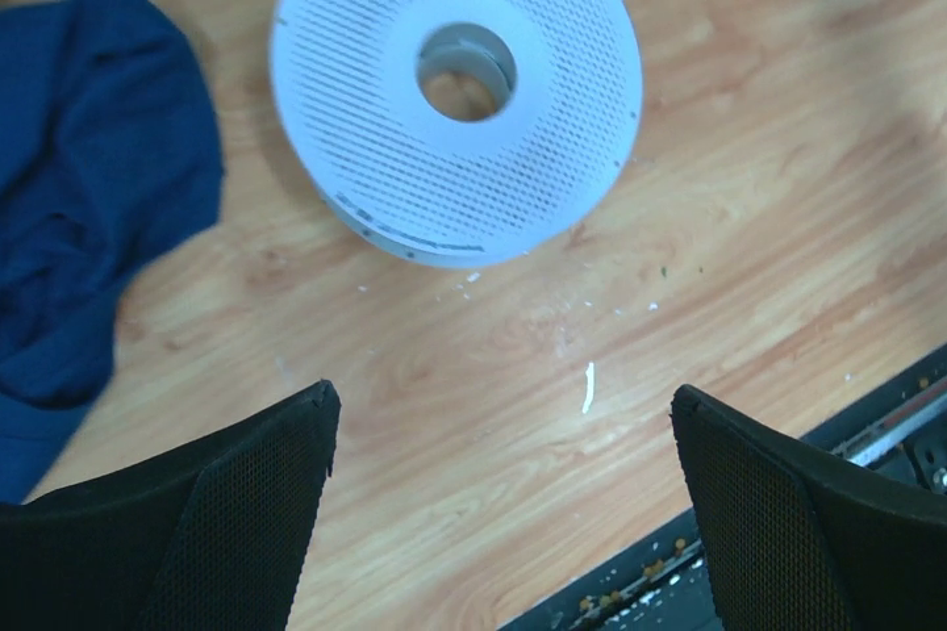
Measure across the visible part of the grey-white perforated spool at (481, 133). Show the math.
Physical size ≈ 18.7 cm
Endpoints: (287, 133), (635, 133)
Size in pixels = 635 − 287 = 348 px
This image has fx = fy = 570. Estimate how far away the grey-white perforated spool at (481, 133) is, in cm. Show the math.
Distance from the camera = focal length × physical size / size in pixels = 570 × 18.7 / 348 = 30.6 cm
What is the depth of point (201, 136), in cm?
33.0
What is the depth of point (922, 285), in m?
0.435
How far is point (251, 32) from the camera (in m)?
0.345
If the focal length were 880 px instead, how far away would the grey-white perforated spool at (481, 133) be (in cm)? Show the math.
Distance from the camera = focal length × physical size / size in pixels = 880 × 18.7 / 348 = 47.3 cm
